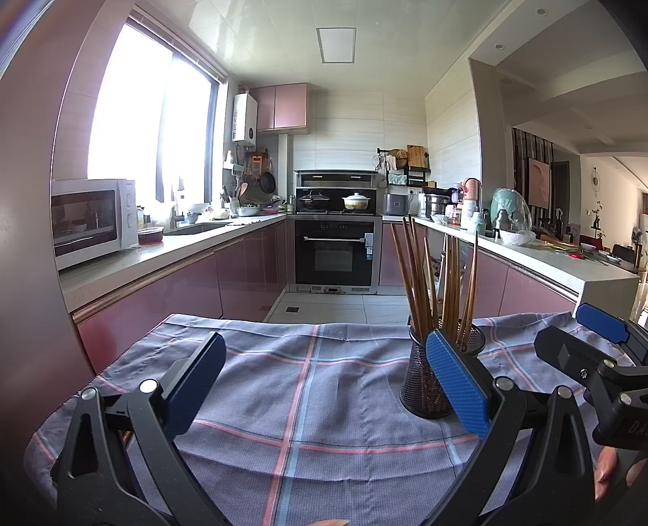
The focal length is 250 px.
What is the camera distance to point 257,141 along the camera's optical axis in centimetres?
269.8

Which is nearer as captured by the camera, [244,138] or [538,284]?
[538,284]

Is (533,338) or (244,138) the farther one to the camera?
(244,138)

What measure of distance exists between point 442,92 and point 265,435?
2894mm

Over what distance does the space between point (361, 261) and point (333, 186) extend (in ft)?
2.95

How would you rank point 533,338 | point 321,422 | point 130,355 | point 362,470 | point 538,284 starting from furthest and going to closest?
point 538,284 > point 533,338 > point 130,355 > point 321,422 > point 362,470

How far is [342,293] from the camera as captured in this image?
2549 mm

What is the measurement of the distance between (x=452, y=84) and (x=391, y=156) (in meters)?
1.15

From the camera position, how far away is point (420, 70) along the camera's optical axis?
5.899 ft

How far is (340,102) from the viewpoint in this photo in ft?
8.41

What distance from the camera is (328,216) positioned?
2356 millimetres

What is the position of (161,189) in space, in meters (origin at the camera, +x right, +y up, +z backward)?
(-1.160, 0.509, -1.436)

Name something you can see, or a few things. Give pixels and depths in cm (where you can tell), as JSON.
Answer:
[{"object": "holder", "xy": [423, 388], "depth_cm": 23.4}, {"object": "microwave", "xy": [91, 220]}, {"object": "oven", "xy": [336, 251], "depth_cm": 244.4}]

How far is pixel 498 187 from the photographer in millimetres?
1519

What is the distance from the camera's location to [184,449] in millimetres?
167

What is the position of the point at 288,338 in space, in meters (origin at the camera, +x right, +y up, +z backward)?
(-0.062, -0.127, -0.394)

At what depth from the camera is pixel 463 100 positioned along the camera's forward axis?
1547 millimetres

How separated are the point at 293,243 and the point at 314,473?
2322 mm
